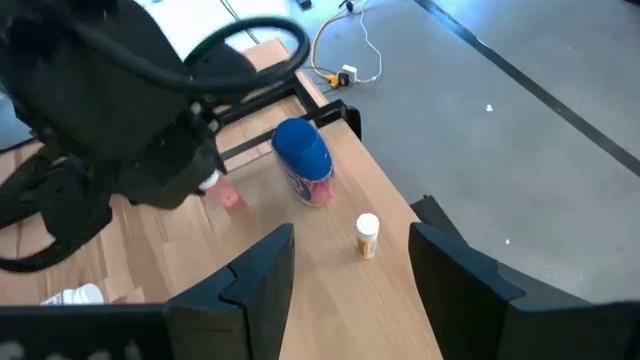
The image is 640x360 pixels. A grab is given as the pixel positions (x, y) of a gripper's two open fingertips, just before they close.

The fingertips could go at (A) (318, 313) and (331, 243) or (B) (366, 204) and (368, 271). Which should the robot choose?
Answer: B

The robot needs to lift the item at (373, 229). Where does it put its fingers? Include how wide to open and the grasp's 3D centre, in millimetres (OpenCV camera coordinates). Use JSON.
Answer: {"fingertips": [[344, 235], [389, 237]], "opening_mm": 40, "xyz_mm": [35, 50, 284]}

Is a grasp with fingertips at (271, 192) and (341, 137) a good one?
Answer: Yes

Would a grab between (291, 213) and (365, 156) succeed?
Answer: No

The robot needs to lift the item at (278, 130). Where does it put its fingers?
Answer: [[279, 179], [327, 140]]

